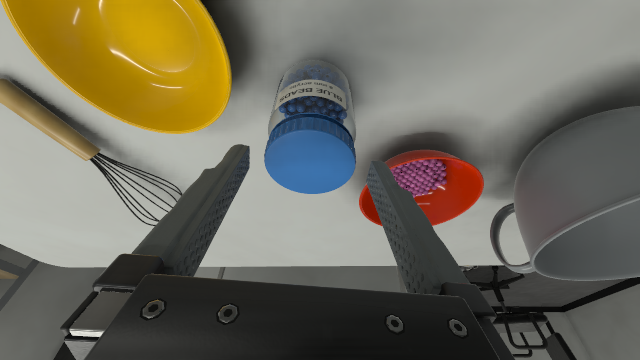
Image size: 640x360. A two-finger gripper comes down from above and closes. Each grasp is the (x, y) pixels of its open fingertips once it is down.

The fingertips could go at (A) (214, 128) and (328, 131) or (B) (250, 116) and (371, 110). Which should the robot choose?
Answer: B

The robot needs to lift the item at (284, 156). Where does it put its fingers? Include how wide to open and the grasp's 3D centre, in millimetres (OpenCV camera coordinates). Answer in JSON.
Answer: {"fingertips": [[256, 132], [365, 141]], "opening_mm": 83, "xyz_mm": [-7, -33, 187]}

